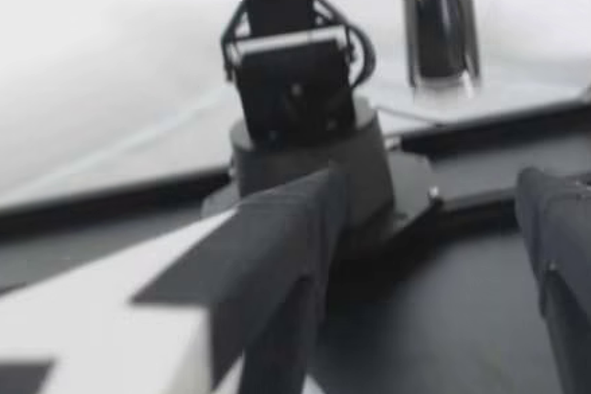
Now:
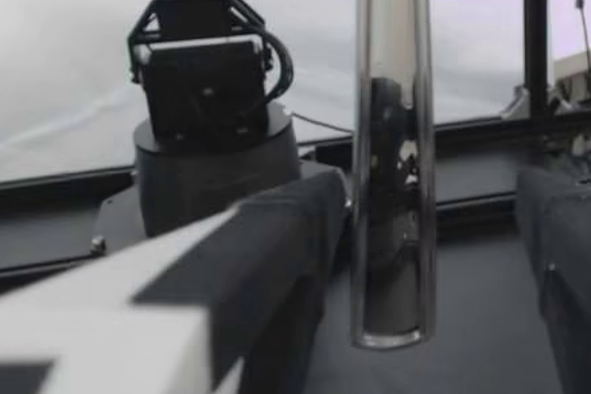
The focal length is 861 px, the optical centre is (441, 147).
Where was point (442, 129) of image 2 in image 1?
[522, 114]
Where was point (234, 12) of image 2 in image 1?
[318, 7]
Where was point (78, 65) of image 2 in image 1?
[173, 72]
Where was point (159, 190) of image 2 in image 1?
[256, 185]
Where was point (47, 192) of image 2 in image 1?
[152, 194]
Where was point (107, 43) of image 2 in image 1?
[198, 50]
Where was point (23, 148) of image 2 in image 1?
[127, 153]
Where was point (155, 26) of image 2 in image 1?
[245, 26]
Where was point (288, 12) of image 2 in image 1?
[368, 9]
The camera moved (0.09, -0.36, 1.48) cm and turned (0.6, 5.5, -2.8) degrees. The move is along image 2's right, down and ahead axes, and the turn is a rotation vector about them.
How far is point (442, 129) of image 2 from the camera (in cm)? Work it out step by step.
Match in image 1: (522, 114)
Lens distortion: small
Without the rotation = (522, 114) rotated by (-0.6, -5.5, 2.8) degrees = (440, 125)
Parallax in y = 125 - 129 = -4 px, too small to triangulate
Estimated depth ≈ 84.6 cm
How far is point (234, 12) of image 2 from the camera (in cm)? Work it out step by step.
Match in image 1: (318, 7)
Lens distortion: small
Without the rotation = (318, 7) rotated by (-0.6, -5.5, 2.8) degrees = (239, 6)
Parallax in y = 6 - 12 = -6 px, too small to triangulate
Estimated depth ≈ 61.6 cm
